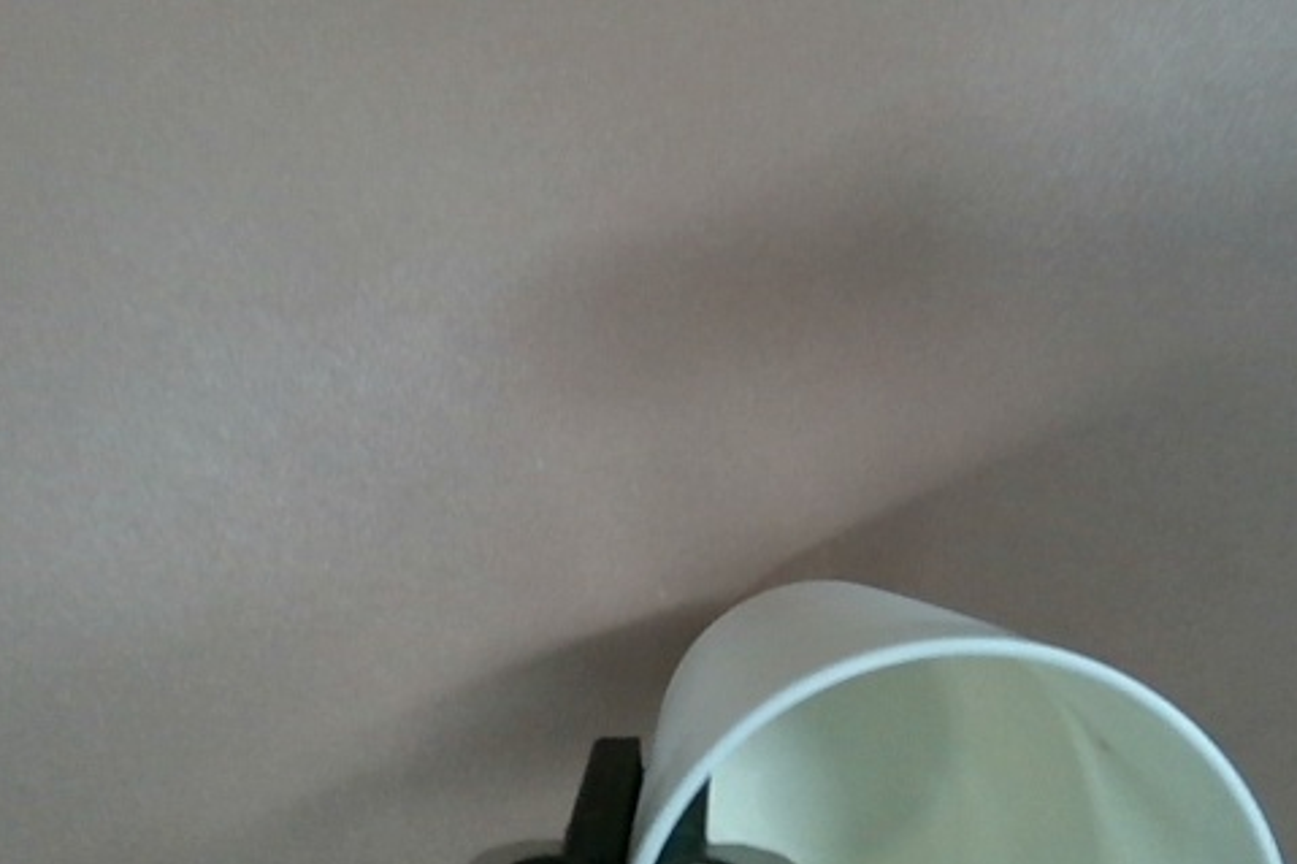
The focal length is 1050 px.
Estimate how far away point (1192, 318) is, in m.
0.21
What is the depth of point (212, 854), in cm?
21.2
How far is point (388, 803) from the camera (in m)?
0.21
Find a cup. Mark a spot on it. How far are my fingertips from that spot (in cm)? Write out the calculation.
Where the fingertips would meet: at (646, 839), depth ≈ 16.4 cm
Cup: at (875, 735), depth ≈ 20.4 cm
Ahead = object depth - fingertip depth = 20.4 - 16.4 = 4.0 cm
Right of the fingertips ≈ 4.2 cm
Down from the fingertips ≈ -0.5 cm
Distance = √(ahead² + right² + down²) = √(4.0² + 4.2² + (-0.5)²) = 5.8 cm
